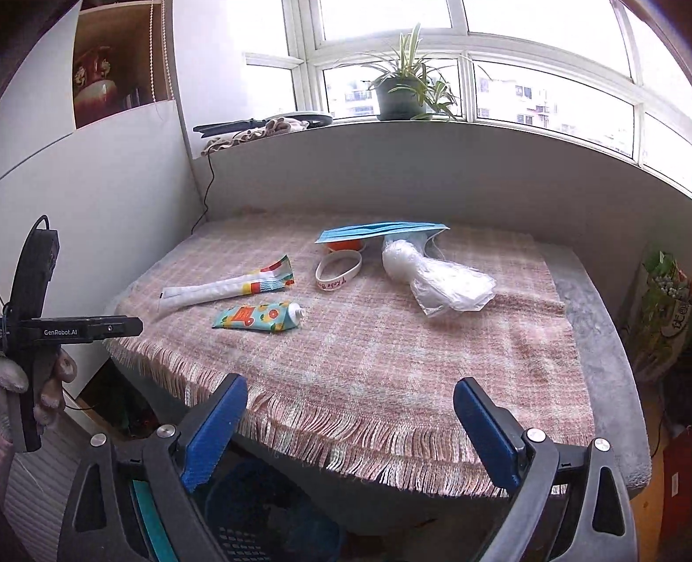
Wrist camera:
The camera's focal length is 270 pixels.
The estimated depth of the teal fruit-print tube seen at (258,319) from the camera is 268 mm.
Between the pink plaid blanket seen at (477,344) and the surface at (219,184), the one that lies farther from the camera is the surface at (219,184).
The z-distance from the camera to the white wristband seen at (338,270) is 346 mm.
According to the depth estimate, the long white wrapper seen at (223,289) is 321 mm from the camera.
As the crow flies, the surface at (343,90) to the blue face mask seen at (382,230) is 1123 mm.
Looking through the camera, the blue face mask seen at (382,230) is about 357 mm away.
